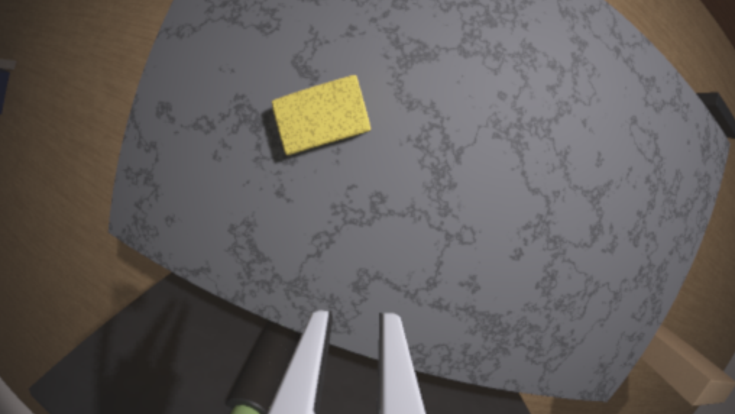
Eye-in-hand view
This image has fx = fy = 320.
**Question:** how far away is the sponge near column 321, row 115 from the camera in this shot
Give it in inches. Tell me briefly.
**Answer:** 13.3 inches from the camera.

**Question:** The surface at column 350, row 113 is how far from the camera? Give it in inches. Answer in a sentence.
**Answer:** The surface at column 350, row 113 sits about 13.3 inches away.

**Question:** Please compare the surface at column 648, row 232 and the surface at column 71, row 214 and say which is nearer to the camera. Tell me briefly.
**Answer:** Should be the surface at column 648, row 232.

